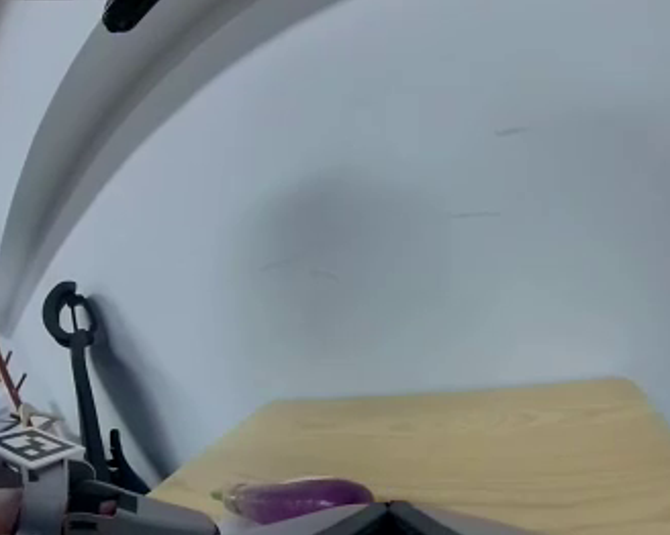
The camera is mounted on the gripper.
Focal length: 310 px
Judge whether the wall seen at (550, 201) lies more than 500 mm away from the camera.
nope
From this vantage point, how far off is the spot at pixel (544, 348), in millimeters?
330 mm, roughly.
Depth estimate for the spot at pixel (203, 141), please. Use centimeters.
Looks like 54.9 cm.
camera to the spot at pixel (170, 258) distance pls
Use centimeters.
It's about 63.3 cm away.
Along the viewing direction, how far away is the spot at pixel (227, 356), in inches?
Close to 23.5 in.
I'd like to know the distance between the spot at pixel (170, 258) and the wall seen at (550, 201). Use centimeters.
roughly 67.0 cm
